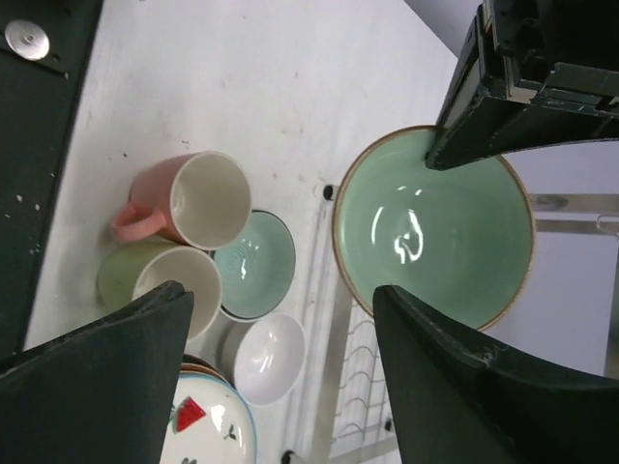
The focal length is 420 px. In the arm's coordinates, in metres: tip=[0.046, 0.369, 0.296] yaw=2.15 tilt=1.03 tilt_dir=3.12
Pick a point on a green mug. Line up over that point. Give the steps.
Green mug: pixel (147, 263)
Spot straight below the gripper: (50, 230)
Error right in the image ~ 0.041 m
Error up in the image ~ -0.021 m
Image right, in the arm's axes = (cos(yaw), sin(yaw)) = (cos(2.15), sin(2.15)) = (-0.547, 0.837)
Image up, in the arm's axes = (-sin(yaw), cos(yaw)) = (-0.837, -0.547)
Move = error right * image right + error up * image up = 0.041 * (-0.547, 0.837) + (-0.021) * (-0.837, -0.547) = (-0.005, 0.046) m
Target = tip + move = (0.046, 0.369) + (-0.005, 0.046) = (0.041, 0.415) m
Length of the move = sqrt((-0.005)**2 + 0.046**2) = 0.046 m
Lined up before moving (within 0.02 m)? 0.046 >= 0.02, so no
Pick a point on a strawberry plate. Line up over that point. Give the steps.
Strawberry plate: pixel (210, 430)
Spot straight below the gripper: (50, 230)
Error right in the image ~ 0.124 m
Error up in the image ~ -0.207 m
Image right, in the arm's axes = (cos(yaw), sin(yaw)) = (cos(2.15), sin(2.15)) = (-0.547, 0.837)
Image up, in the arm's axes = (-sin(yaw), cos(yaw)) = (-0.837, -0.547)
Move = error right * image right + error up * image up = 0.124 * (-0.547, 0.837) + (-0.207) * (-0.837, -0.547) = (0.105, 0.217) m
Target = tip + move = (0.046, 0.369) + (0.105, 0.217) = (0.151, 0.586) m
Length of the move = sqrt(0.105**2 + 0.217**2) = 0.241 m
Lined up before moving (within 0.02 m)? 0.241 >= 0.02, so no
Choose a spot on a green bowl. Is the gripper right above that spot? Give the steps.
Green bowl: pixel (434, 229)
Spot straight below the gripper: (50, 230)
Error right in the image ~ 0.153 m
Error up in the image ~ 0.009 m
Image right, in the arm's axes = (cos(yaw), sin(yaw)) = (cos(2.15), sin(2.15)) = (-0.547, 0.837)
Image up, in the arm's axes = (-sin(yaw), cos(yaw)) = (-0.837, -0.547)
Move = error right * image right + error up * image up = 0.153 * (-0.547, 0.837) + 0.009 * (-0.837, -0.547) = (-0.091, 0.123) m
Target = tip + move = (0.046, 0.369) + (-0.091, 0.123) = (-0.045, 0.492) m
Length of the move = sqrt((-0.091)**2 + 0.123**2) = 0.153 m
Lined up (within 0.02 m)? 0.153 >= 0.02, so no
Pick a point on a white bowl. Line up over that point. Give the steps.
White bowl: pixel (264, 345)
Spot straight below the gripper: (50, 230)
Error right in the image ~ 0.238 m
Error up in the image ~ -0.160 m
Image right, in the arm's axes = (cos(yaw), sin(yaw)) = (cos(2.15), sin(2.15)) = (-0.547, 0.837)
Image up, in the arm's axes = (-sin(yaw), cos(yaw)) = (-0.837, -0.547)
Move = error right * image right + error up * image up = 0.238 * (-0.547, 0.837) + (-0.160) * (-0.837, -0.547) = (0.004, 0.287) m
Target = tip + move = (0.046, 0.369) + (0.004, 0.287) = (0.050, 0.656) m
Length of the move = sqrt(0.004**2 + 0.287**2) = 0.287 m
Lined up before moving (within 0.02 m)? 0.287 >= 0.02, so no
